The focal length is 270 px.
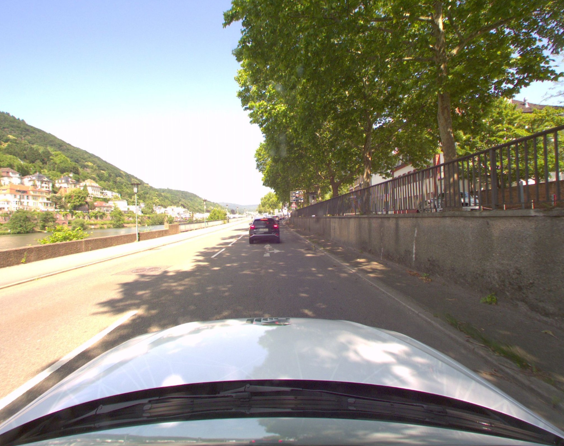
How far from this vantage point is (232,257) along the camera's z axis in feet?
33.2

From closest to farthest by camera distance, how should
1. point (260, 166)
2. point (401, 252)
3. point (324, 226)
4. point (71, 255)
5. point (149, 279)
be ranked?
point (149, 279), point (401, 252), point (71, 255), point (324, 226), point (260, 166)

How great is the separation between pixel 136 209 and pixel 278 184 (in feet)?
79.6

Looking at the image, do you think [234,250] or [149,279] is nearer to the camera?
[149,279]

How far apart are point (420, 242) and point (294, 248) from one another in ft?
21.9

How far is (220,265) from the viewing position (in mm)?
8449

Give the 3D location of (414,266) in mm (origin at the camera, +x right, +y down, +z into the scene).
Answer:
(3115, 1017, 6665)

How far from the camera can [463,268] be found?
506 centimetres

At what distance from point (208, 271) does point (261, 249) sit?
5.08 metres

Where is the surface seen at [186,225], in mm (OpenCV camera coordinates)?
(-11538, 294, 31686)

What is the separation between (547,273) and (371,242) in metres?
5.79

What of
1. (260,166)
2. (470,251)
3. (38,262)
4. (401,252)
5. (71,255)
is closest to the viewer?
(470,251)

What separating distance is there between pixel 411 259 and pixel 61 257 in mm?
13820

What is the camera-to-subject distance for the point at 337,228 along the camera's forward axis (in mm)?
14103

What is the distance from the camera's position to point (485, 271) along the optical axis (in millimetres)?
4565

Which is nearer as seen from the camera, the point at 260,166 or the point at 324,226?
the point at 324,226

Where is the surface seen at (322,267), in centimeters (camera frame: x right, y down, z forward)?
(113, 126, 794)

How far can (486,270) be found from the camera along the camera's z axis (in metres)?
4.56

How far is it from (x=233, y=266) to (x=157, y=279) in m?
2.31

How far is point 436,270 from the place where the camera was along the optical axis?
19.3ft

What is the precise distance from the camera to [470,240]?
490cm

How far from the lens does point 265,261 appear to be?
366 inches
